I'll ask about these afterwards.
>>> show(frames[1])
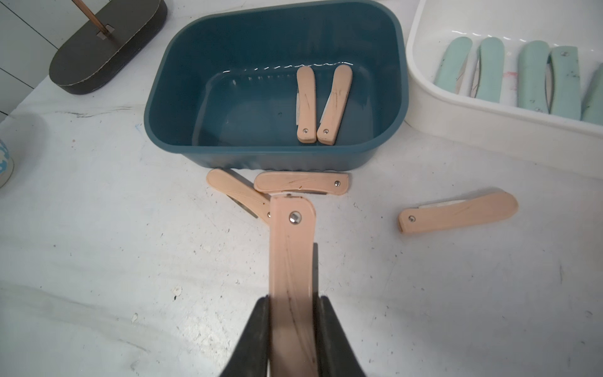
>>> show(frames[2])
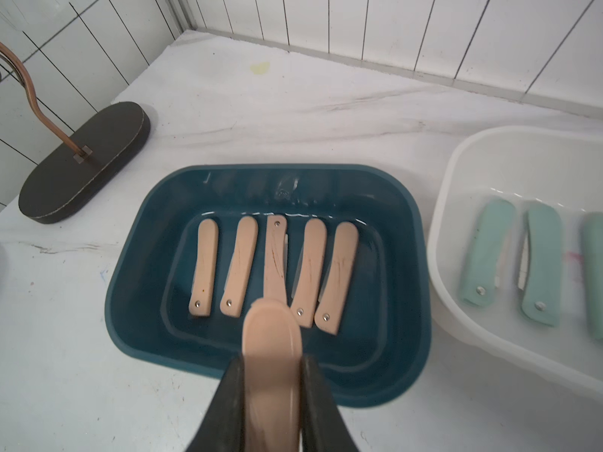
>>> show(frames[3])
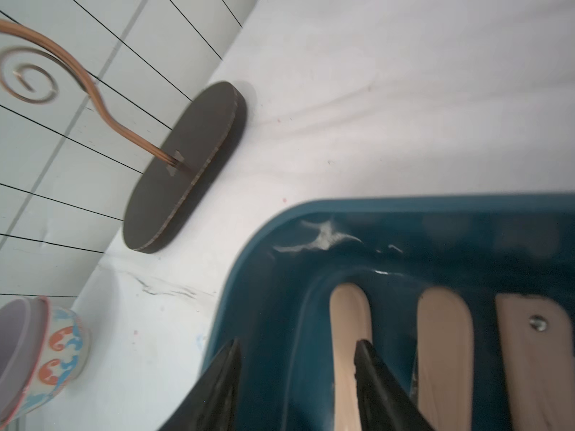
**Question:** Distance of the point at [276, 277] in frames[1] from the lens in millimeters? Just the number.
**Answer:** 90

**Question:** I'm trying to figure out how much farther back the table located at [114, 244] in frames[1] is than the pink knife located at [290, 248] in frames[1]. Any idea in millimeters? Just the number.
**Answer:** 147

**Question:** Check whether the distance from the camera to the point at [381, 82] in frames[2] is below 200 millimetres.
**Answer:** nope

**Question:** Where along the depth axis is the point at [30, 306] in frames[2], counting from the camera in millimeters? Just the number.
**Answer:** 268

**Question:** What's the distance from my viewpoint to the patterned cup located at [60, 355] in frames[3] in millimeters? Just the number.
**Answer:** 266

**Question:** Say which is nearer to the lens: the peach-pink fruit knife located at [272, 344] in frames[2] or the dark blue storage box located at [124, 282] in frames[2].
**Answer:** peach-pink fruit knife

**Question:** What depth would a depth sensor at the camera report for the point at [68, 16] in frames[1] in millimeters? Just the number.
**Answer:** 391

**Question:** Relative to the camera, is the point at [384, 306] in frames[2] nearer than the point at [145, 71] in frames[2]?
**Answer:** yep

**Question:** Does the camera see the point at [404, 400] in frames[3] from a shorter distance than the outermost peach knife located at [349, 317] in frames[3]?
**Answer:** yep

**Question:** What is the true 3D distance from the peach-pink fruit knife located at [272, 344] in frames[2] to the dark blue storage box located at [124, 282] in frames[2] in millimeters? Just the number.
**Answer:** 184

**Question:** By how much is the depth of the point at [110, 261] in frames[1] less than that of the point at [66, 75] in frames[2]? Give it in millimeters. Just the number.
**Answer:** 154

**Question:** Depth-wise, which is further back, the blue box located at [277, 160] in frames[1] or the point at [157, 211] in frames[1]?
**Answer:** point at [157, 211] in frames[1]

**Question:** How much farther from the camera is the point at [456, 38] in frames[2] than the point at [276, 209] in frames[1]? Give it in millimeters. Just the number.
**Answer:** 233

